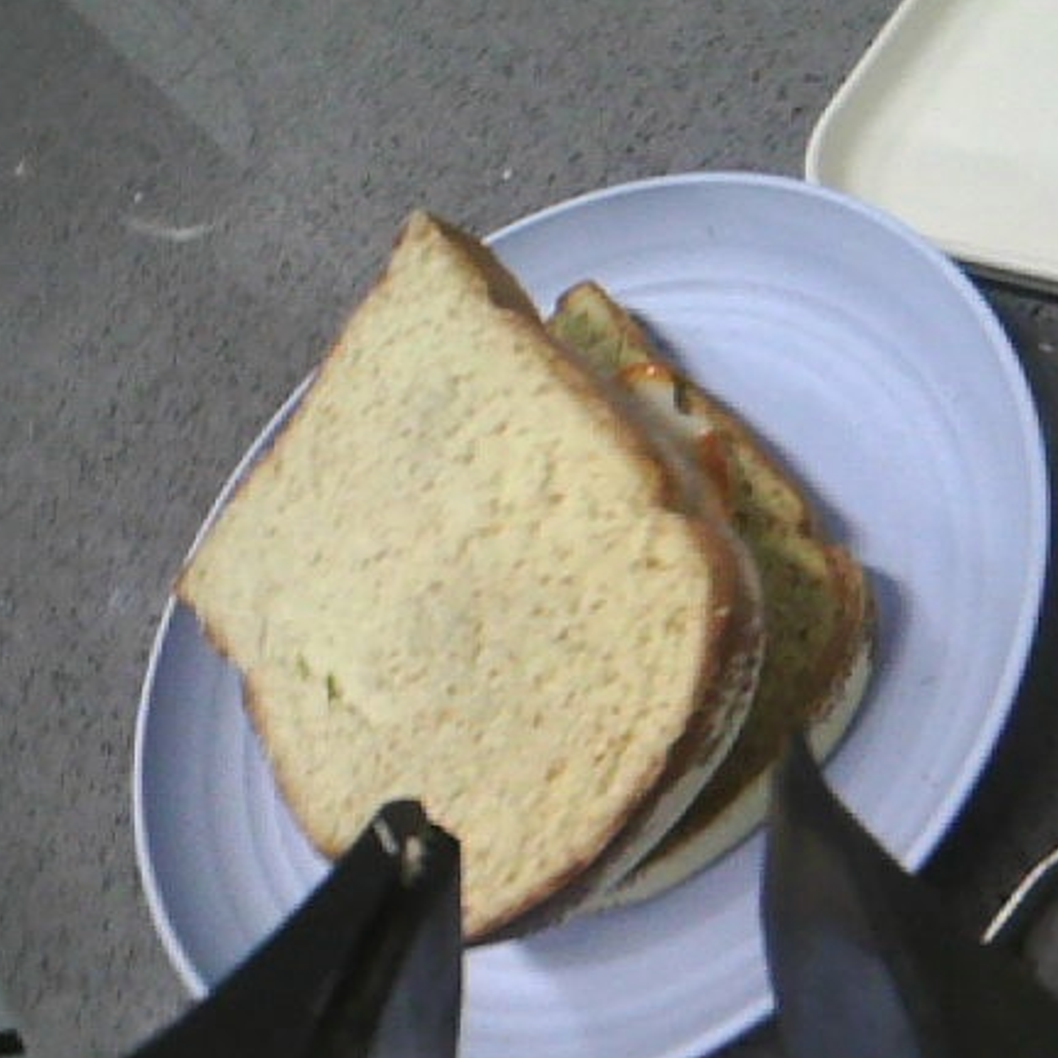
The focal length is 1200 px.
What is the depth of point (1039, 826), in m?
0.208
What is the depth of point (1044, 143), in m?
0.277
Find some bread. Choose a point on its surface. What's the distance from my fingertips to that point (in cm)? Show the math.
Where the fingertips would meet: at (611, 880), depth ≈ 11.7 cm
Bread: at (476, 596), depth ≈ 23.7 cm
Forward = object depth - fingertip depth = 23.7 - 11.7 = 12.0 cm
Right of the fingertips ≈ -2.3 cm
Down from the fingertips ≈ -2.3 cm
Distance = √(forward² + right² + down²) = √(12.0² + (-2.3)² + (-2.3)²) = 12.4 cm
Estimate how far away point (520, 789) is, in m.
0.220
